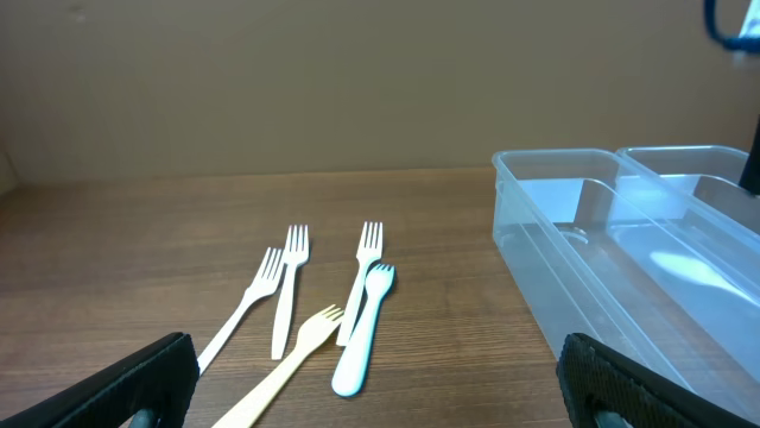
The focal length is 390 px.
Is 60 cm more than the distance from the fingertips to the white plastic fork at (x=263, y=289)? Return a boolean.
True
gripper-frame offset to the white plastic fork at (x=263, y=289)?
Left by 11.5 cm, down by 15.8 cm, forward by 23.5 cm
